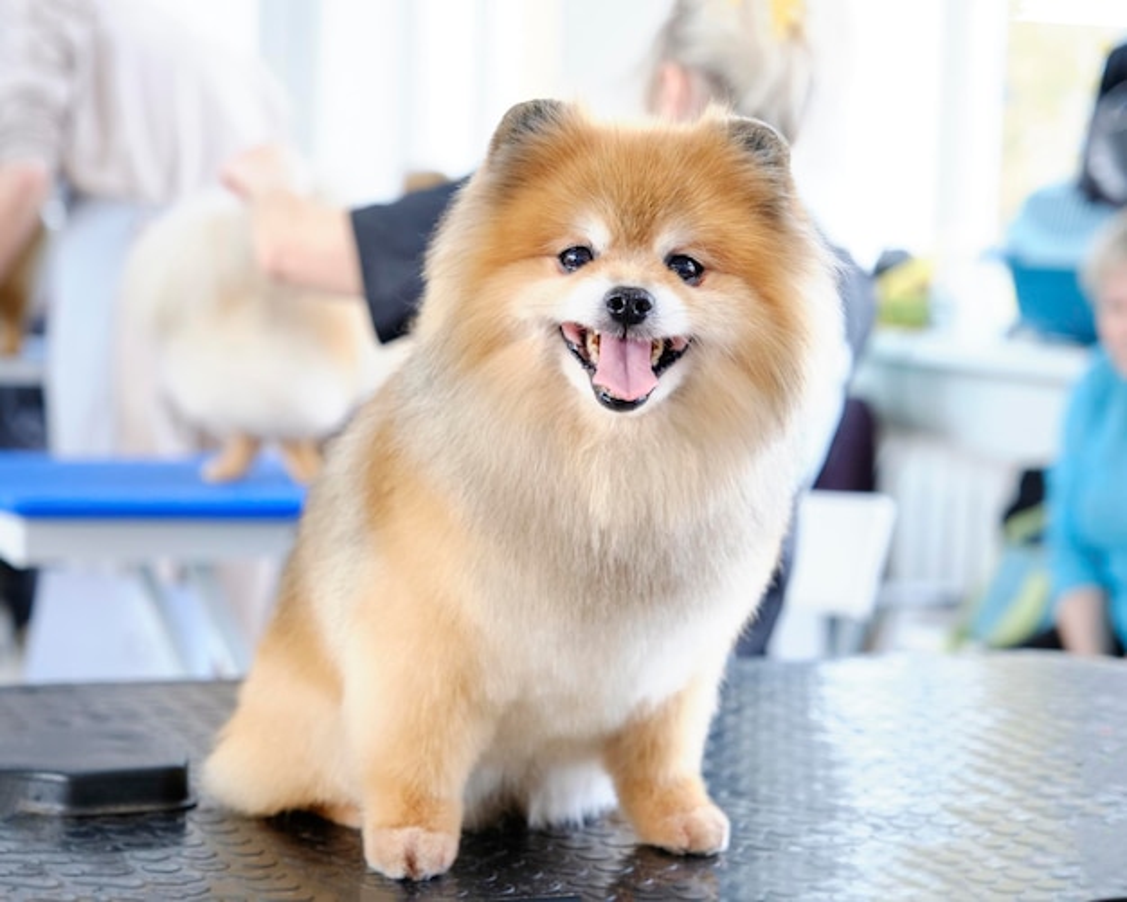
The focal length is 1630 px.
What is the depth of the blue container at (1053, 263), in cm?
328.7
